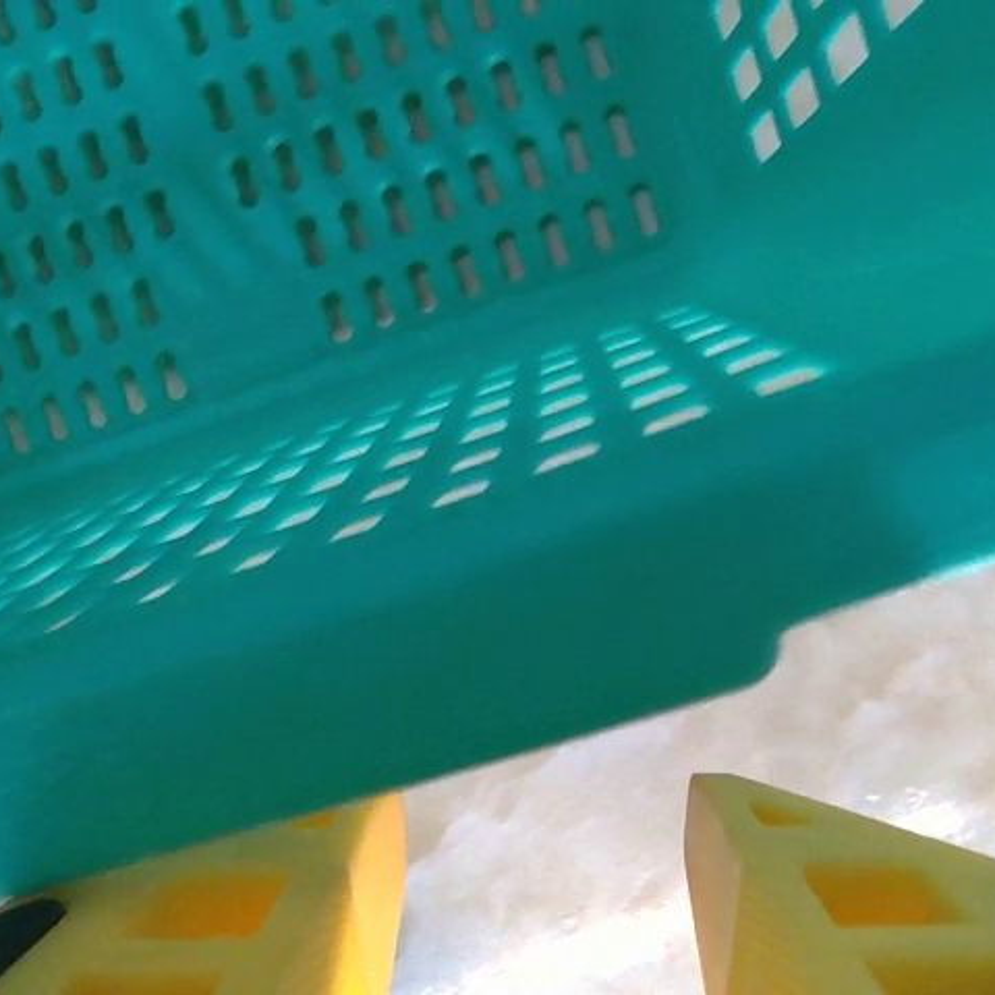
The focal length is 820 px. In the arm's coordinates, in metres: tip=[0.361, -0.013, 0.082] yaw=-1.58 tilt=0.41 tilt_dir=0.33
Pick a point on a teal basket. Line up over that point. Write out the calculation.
Teal basket: pixel (401, 392)
Going straight down, the gripper lands at: (595, 657)
Error right in the picture ≈ -0.037 m
Error up in the picture ≈ 0.054 m
Picture right, in the arm's axes = (cos(yaw), sin(yaw)) = (cos(-1.58), sin(-1.58)) = (-0.009, -1.000)
Picture up, in the arm's axes = (-sin(yaw), cos(yaw)) = (1.000, -0.009)
Move = error right × picture right + error up × picture up = -0.037 × (-0.009, -1.000) + 0.054 × (1.000, -0.009) = (0.054, 0.037) m
Goal = tip + move = (0.361, -0.013) + (0.054, 0.037) = (0.415, 0.024) m
Distance to move = √(0.054² + 0.037²) = 0.065 m
Already lined up (within 0.02 m)? 0.065 ≥ 0.02, so no
